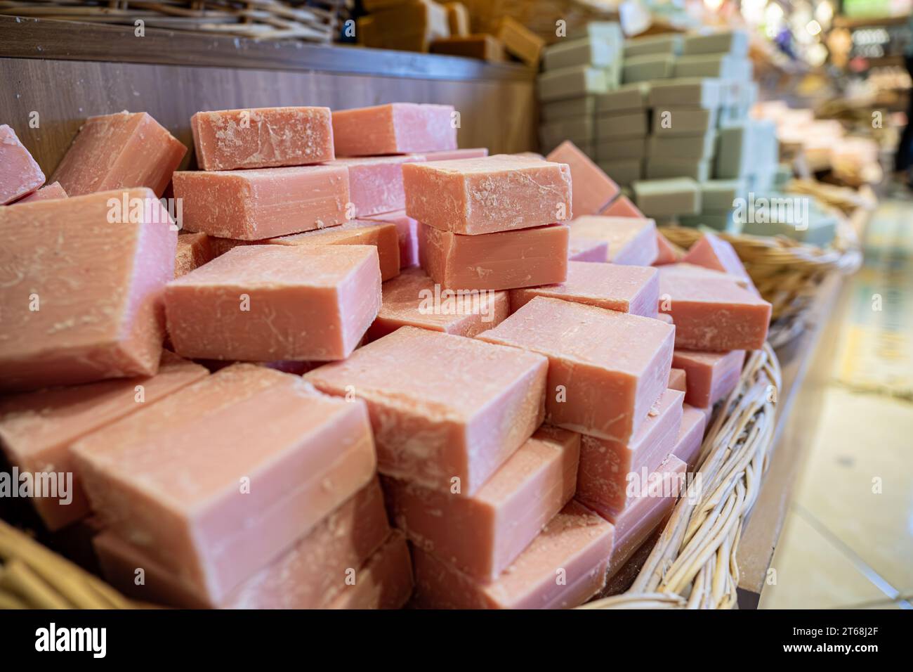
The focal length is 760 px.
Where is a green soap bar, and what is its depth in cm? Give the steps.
Location: (666, 197)
Edge pixels: (633, 195), (699, 197)
Span in pixels = √((699 − 633)² + (197 − 195)²) = 66 px
Physical span ≈ 7.0 cm
Depth = focal length × physical span / span in pixels = 760 × 7.0 / 66 = 80.6 cm
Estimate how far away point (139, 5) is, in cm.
50.7
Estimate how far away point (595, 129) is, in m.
0.90
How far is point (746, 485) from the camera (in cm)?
44.6
